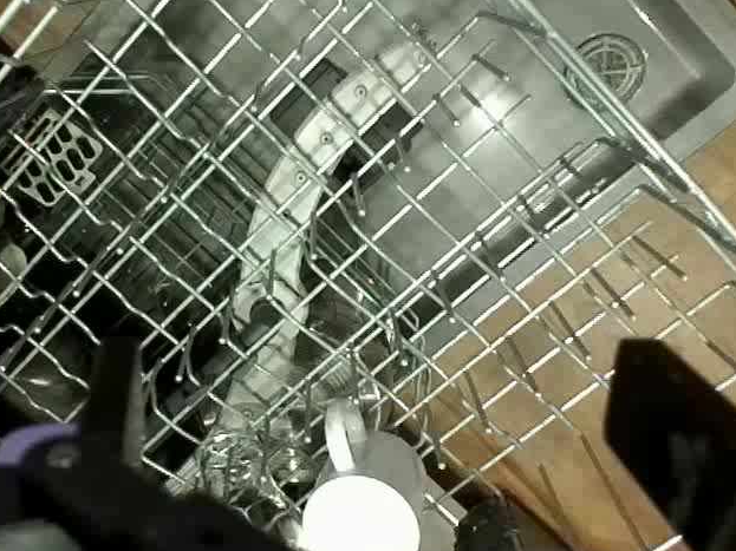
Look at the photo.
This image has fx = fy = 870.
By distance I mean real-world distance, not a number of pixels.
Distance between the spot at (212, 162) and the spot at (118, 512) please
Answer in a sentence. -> It comes to 54.1 cm.
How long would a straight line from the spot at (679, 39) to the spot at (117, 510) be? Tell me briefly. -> Best guess: 99.4 cm.
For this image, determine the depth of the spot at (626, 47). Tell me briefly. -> Depth: 99.9 cm.
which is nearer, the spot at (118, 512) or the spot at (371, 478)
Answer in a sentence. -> That would be the spot at (118, 512).
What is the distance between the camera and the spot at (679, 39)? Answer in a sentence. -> That's 98.8 cm.
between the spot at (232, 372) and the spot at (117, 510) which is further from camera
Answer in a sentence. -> The spot at (232, 372) is further.
